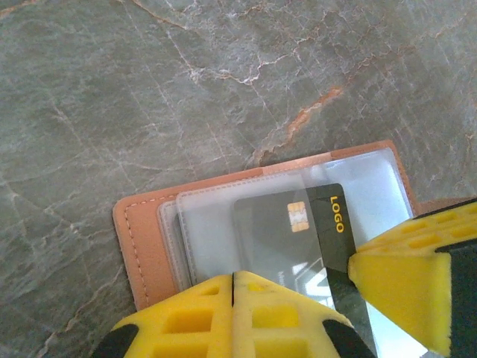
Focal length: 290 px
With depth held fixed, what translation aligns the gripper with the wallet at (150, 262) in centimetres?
left 2.8 centimetres, up 0.8 centimetres
